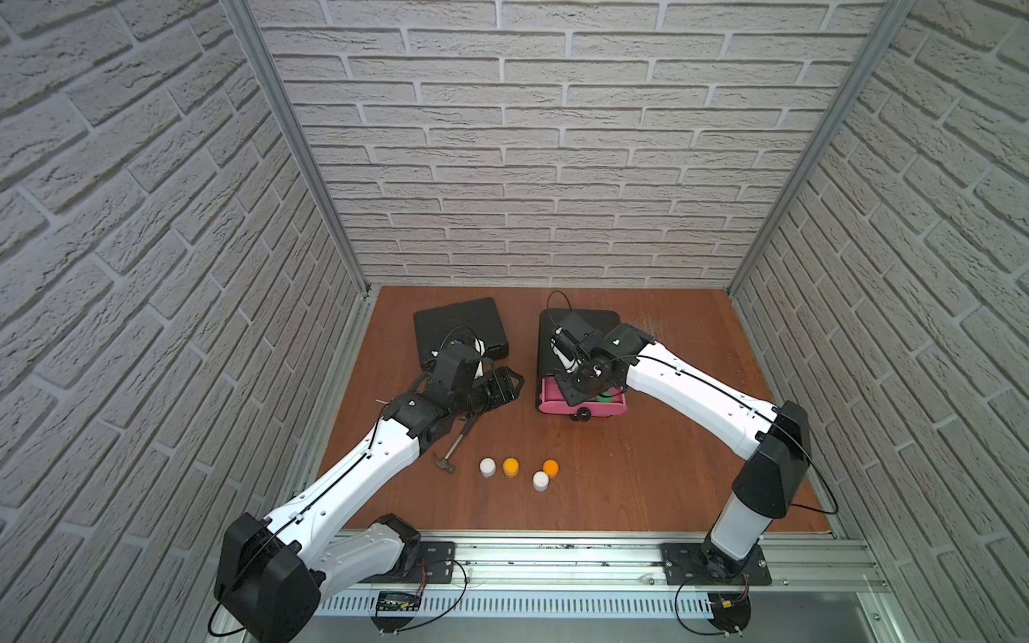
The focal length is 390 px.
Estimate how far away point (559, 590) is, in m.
0.740
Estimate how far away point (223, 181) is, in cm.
69.0
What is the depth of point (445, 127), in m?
0.887
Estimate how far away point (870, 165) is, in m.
0.770
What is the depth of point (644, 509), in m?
0.826
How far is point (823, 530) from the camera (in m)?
0.802
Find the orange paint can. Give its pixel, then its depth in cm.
(550, 466), 84.4 cm
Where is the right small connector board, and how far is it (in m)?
(728, 608), 0.720 m
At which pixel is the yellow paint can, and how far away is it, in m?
(511, 468), 0.852 m
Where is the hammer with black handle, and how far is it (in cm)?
(445, 463), 87.2 cm
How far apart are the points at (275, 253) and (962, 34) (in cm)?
127.6
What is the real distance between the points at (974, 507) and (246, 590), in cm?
98.9
